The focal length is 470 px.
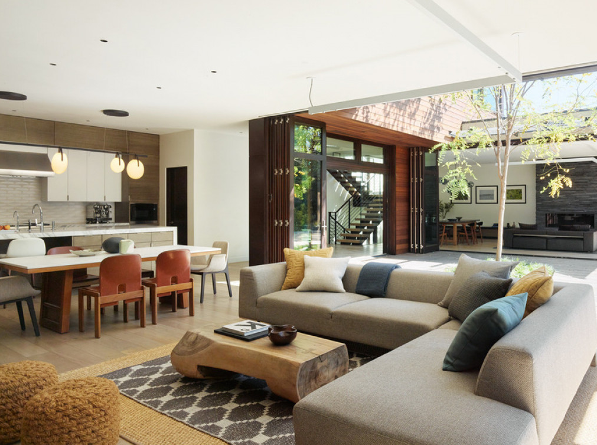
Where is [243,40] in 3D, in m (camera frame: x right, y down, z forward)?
(-0.52, -1.71, 4.42)

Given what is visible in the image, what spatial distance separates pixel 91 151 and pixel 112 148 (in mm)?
475

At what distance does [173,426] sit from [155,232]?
553cm

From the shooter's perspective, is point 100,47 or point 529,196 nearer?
point 100,47

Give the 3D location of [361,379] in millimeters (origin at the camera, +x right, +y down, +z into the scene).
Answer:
(302, 753, 2230)

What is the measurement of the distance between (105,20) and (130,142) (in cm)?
590

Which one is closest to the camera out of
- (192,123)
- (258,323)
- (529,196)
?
(258,323)

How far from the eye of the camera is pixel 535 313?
8.67 ft

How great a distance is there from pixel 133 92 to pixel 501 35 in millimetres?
4513

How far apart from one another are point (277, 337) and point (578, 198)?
15719 mm

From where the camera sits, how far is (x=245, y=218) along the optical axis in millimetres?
10168

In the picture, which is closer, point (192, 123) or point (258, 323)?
point (258, 323)

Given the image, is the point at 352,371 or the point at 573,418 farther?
the point at 573,418

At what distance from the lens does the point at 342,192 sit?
15.6m

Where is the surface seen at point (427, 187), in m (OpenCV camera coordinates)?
(3.49, -0.93, 12.82)

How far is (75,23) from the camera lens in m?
3.94

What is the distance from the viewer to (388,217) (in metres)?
12.2

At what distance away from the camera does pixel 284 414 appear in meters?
2.80

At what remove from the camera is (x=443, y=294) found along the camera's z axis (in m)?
4.02

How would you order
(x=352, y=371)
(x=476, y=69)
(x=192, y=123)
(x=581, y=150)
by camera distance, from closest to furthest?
(x=352, y=371)
(x=476, y=69)
(x=192, y=123)
(x=581, y=150)

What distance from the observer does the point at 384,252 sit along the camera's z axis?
1212cm

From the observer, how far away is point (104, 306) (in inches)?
174

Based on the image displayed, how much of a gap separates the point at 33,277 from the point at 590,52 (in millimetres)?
7282
